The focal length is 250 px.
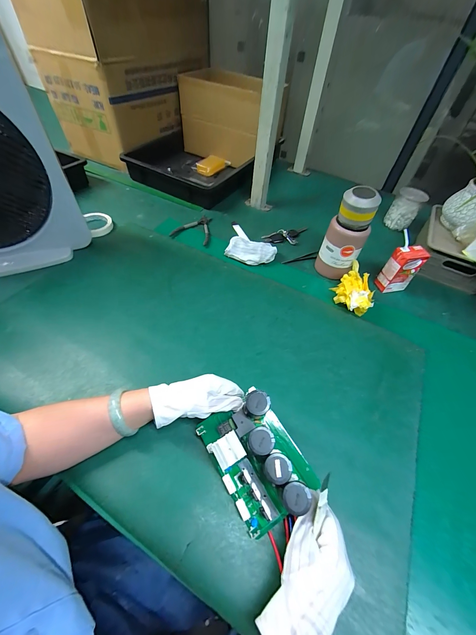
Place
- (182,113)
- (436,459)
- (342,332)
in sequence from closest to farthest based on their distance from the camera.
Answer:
(436,459) < (342,332) < (182,113)

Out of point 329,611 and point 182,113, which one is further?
point 182,113

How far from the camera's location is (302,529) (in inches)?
11.62

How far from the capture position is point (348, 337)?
0.541m

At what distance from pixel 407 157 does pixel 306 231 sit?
0.538 meters

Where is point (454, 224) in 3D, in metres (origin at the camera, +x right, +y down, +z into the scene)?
(0.560, -0.240, 0.654)

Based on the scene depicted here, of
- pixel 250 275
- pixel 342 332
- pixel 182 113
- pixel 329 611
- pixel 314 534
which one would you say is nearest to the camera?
pixel 329 611

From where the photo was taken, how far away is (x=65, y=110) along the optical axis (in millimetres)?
808

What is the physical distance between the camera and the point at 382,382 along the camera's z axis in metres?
0.475

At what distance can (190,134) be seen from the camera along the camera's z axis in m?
0.970

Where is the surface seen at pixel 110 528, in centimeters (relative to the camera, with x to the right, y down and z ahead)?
(-20.2, 33.5, 40.1)

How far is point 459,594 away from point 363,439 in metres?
0.189

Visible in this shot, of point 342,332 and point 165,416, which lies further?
point 342,332

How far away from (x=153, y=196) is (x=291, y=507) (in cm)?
87.8

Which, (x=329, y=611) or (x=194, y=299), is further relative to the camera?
(x=194, y=299)

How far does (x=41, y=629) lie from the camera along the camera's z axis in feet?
0.679

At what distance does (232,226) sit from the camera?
76.2 centimetres

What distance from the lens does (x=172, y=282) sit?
595mm

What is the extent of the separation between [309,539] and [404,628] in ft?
0.483

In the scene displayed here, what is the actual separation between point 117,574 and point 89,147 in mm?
1132

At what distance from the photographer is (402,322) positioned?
1.885 ft

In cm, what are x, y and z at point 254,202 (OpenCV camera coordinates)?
(5.4, -37.9, 83.3)

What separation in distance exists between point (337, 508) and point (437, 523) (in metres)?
0.144
